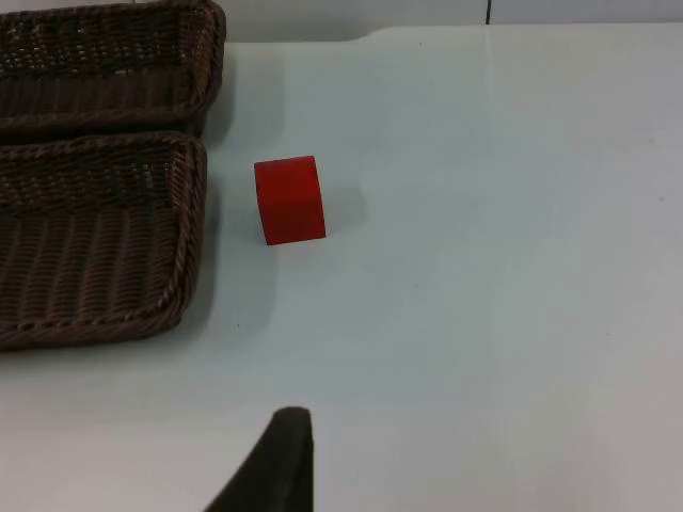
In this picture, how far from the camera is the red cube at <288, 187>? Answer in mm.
About 498 millimetres from the camera.
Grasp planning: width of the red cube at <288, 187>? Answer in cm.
4.8 centimetres
